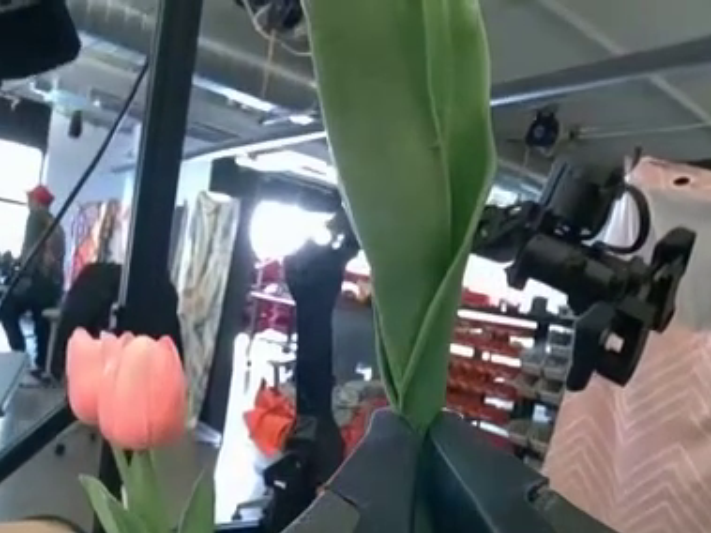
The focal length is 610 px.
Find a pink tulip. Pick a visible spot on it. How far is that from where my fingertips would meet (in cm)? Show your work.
Where the fingertips would meet: pixel (417, 450), depth ~ 11.0 cm
Pink tulip: pixel (141, 400), depth ~ 24.3 cm
Ahead = object depth - fingertip depth = 24.3 - 11.0 = 13.3 cm
Right of the fingertips ~ -9.8 cm
Down from the fingertips ~ 0.4 cm
Straight-line distance = sqrt(ahead**2 + right**2 + down**2) = sqrt(13.3**2 + (-9.8)**2 + 0.4**2) = 16.5 cm
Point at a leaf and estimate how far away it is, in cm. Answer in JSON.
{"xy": [196, 532], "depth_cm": 24.1}
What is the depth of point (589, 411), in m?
1.994
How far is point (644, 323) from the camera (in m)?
0.567
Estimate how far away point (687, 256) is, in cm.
62.5
